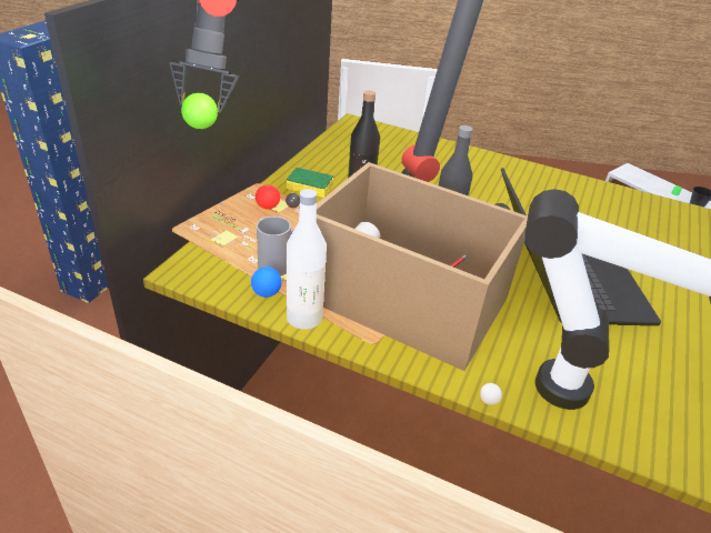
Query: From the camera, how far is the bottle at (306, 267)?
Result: 1.13m.
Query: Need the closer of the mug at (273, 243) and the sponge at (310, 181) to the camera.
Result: The mug.
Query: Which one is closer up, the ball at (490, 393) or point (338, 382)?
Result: The ball at (490, 393).
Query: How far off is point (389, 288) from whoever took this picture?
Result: 1.16m.
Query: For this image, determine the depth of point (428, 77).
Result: 2.61m.
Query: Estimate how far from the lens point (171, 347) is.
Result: 1.67m.
